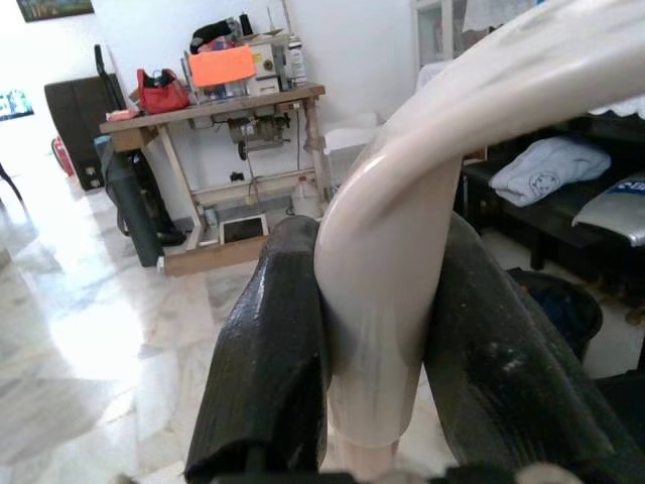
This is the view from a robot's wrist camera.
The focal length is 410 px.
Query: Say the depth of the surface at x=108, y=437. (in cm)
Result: About 108.6 centimeters from the camera.
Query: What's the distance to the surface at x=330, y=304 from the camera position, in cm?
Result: The camera is 7.0 centimeters from the surface at x=330, y=304.
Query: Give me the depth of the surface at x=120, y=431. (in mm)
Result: I'd say 1097 millimeters.
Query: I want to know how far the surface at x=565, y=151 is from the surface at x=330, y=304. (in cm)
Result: They're about 105.7 centimeters apart.
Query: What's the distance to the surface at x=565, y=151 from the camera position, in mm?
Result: I'd estimate 939 millimeters.
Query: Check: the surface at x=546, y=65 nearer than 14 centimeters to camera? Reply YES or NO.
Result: YES
